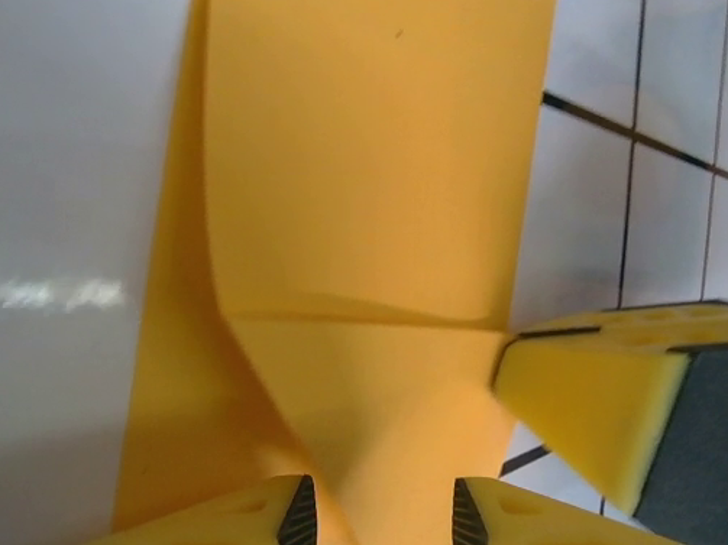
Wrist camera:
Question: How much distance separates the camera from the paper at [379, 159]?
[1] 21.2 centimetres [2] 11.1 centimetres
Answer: [2]

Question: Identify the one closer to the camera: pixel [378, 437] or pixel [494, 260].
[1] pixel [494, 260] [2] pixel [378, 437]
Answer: [2]

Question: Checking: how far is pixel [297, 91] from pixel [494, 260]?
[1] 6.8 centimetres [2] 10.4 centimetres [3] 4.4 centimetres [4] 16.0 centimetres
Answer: [1]

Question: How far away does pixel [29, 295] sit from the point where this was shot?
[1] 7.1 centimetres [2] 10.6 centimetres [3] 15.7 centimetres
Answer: [1]

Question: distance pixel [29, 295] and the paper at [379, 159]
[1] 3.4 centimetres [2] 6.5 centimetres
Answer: [2]

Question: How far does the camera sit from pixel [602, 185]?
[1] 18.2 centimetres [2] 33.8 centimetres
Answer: [1]

